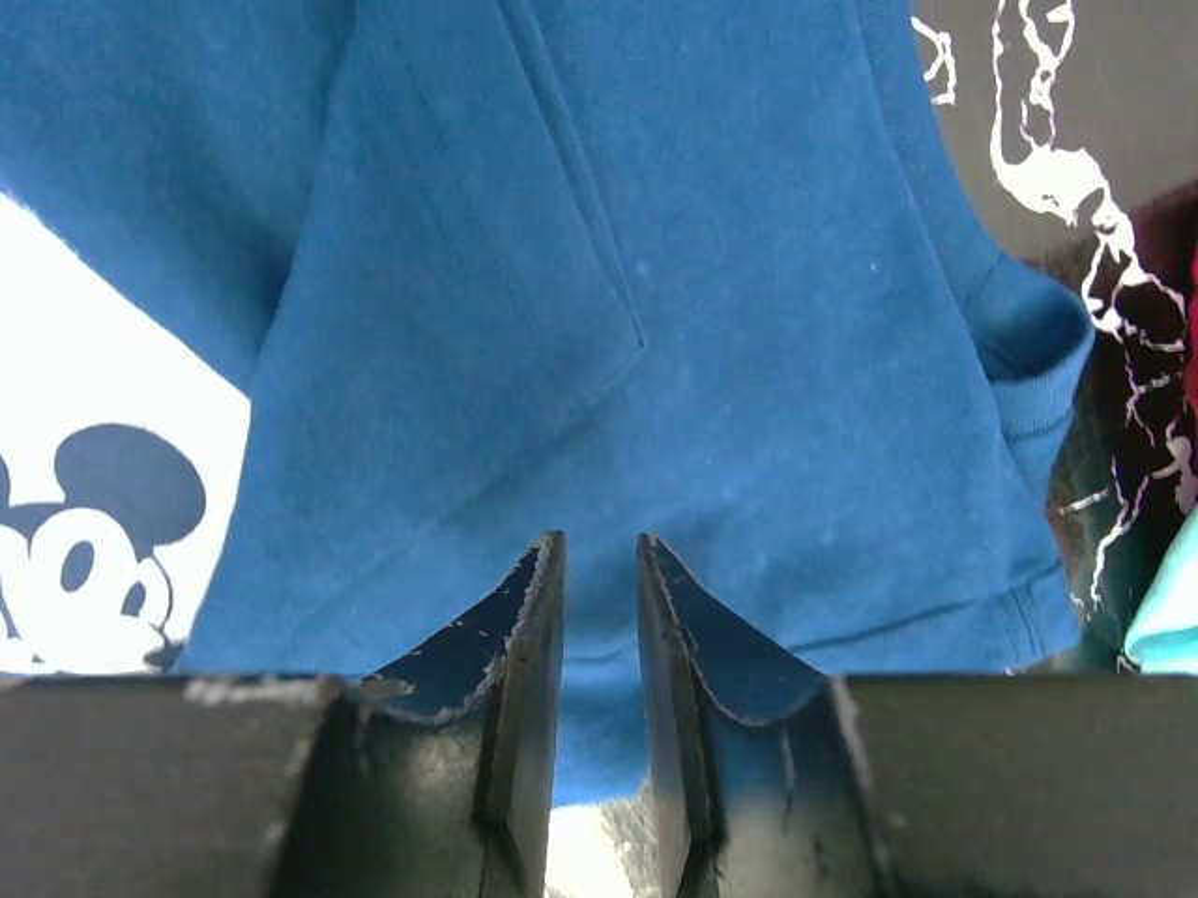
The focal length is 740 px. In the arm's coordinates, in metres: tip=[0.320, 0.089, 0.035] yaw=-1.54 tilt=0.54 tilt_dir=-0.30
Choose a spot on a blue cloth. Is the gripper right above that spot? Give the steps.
Blue cloth: at (588, 270)
Going straight down, the gripper lands at: (581, 508)
Error right in the picture: about 0.003 m
Error up in the picture: about 0.053 m
Picture right, in the arm's axes = (cos(yaw), sin(yaw)) = (cos(-1.54), sin(-1.54)) = (0.031, -1.000)
Picture up, in the arm's axes = (-sin(yaw), cos(yaw)) = (1.000, 0.031)
Move = error right * picture right + error up * picture up = 0.003 * (0.031, -1.000) + 0.053 * (1.000, 0.031) = (0.053, -0.001) m
New position = tip + move = (0.320, 0.089) + (0.053, -0.001) = (0.373, 0.088) m
Distance to move = sqrt(0.053^2 + (-0.001)^2) = 0.053 m
Lined up (within 0.02 m)? 0.053 >= 0.02, so no
